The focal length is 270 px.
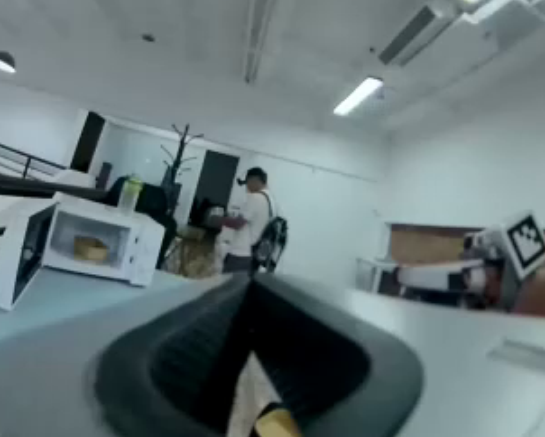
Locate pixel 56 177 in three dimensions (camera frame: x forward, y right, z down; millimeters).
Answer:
(3265, -3155, -427)

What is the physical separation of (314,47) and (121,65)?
3.777 meters

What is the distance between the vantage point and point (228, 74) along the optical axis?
15.212 ft

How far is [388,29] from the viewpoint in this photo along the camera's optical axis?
2710 mm

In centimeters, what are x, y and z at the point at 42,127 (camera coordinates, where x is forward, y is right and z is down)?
(418.2, -471.8, -160.7)

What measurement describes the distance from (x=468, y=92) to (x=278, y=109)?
3188mm

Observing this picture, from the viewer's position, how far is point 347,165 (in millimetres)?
5177

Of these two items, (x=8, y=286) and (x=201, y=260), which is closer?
(x=8, y=286)

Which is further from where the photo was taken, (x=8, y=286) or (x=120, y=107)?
(x=120, y=107)

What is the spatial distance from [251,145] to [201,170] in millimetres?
1911

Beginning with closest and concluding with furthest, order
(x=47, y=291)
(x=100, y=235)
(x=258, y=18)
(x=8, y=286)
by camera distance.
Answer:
(x=8, y=286), (x=47, y=291), (x=100, y=235), (x=258, y=18)

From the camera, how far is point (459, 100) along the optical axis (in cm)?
349.0

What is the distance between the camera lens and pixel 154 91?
14.541 feet

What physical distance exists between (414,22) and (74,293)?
290.2 centimetres

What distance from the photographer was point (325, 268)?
526.7cm

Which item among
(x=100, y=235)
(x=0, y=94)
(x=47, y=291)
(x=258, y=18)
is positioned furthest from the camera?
(x=0, y=94)

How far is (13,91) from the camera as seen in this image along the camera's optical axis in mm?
3908

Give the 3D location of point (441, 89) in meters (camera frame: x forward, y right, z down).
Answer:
(3.423, 2.540, -1.715)

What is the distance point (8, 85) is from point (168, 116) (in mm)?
4093

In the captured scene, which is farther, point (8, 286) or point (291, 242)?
point (291, 242)

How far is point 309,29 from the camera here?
3.062 meters

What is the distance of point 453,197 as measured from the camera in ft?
11.845

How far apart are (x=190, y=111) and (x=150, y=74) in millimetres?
1129
